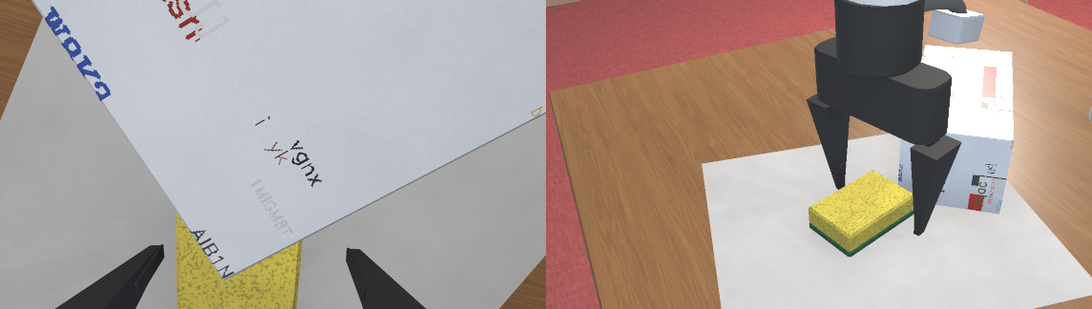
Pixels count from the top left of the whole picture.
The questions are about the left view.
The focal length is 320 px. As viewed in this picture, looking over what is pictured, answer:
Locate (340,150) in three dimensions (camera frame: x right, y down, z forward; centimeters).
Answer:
(1.5, -0.1, 7.4)

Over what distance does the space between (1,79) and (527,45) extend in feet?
0.661

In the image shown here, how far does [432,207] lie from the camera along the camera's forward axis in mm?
168

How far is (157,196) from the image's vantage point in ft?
0.544

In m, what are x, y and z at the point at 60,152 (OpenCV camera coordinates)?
(-0.105, -0.001, 0.160)

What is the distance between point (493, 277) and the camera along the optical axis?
17.7 cm

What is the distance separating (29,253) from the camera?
0.173m

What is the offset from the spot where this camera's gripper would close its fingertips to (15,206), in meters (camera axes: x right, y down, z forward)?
(-0.124, -0.022, 0.005)

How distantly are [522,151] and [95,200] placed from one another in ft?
0.711

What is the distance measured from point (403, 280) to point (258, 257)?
5.12 inches

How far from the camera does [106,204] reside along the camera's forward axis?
167 mm

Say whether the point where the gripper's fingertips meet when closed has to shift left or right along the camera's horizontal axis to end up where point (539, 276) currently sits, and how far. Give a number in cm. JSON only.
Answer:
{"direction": "right", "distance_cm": 15.5}

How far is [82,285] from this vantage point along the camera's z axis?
6.97 inches

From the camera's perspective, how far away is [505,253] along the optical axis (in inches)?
6.83

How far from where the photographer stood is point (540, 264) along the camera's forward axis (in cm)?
17.6

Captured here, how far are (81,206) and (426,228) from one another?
0.180 m

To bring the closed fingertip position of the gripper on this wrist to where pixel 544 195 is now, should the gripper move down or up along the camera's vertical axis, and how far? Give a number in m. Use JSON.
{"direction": "up", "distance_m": 0.028}

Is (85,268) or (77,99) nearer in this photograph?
(77,99)

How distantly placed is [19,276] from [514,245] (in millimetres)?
267

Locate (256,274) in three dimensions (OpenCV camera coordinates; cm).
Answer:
(-0.7, 5.5, 14.7)

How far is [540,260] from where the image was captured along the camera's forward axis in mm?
175

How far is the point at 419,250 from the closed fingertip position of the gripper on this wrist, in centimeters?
8.8

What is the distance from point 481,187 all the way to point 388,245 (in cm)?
5.6
